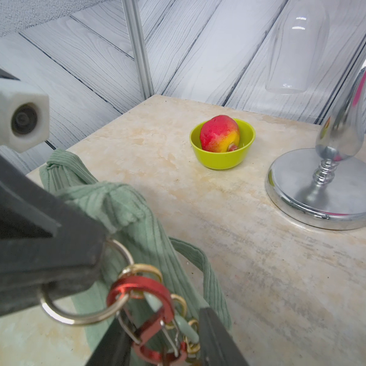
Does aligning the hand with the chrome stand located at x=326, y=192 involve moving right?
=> Yes
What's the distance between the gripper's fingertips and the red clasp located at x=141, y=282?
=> About 3.1 centimetres straight-line.
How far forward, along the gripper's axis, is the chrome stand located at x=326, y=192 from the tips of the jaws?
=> 18.3 centimetres more.
